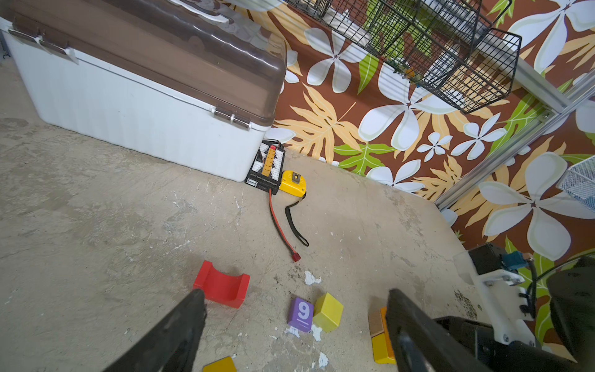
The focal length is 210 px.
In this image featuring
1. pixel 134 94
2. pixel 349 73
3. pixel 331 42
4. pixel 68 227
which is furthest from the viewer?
pixel 349 73

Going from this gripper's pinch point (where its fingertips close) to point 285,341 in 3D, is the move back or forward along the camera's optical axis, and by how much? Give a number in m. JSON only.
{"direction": "forward", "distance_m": 0.168}

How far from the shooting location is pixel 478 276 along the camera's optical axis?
0.771 feet

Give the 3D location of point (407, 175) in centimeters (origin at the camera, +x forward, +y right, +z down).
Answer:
(70.4, 37.6, -2.5)

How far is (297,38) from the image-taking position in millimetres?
438

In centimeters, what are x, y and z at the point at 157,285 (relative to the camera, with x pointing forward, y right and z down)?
(24.4, -16.2, 11.2)

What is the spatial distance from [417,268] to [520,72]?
47.6cm

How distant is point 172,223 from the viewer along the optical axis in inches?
11.80

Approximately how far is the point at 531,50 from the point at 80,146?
911 millimetres

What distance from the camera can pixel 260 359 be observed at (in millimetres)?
239

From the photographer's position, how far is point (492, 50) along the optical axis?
436mm

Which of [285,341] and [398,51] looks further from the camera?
[398,51]

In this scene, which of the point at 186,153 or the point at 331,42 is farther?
the point at 331,42

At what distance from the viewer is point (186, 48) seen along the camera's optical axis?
0.253 metres

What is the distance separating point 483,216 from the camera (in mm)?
671

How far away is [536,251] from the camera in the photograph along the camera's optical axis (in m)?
0.542

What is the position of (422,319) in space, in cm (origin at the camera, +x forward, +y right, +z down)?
(7.4, 4.5, 4.5)

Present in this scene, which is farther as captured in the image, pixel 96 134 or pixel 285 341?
pixel 96 134

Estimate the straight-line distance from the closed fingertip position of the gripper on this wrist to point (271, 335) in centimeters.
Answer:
21.0

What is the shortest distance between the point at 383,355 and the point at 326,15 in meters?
0.451

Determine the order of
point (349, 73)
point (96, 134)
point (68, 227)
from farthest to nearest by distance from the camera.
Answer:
point (349, 73)
point (96, 134)
point (68, 227)

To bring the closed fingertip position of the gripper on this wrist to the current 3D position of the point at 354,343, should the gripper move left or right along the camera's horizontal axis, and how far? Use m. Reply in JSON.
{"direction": "right", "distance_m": 0.084}

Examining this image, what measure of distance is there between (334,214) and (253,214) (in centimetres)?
19.0

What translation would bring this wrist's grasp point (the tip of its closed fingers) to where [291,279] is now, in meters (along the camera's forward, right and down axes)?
(0.226, -0.006, 0.087)

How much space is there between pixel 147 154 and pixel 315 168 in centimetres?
37.0

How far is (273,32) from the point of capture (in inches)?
16.86

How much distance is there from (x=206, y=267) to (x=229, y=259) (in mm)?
51
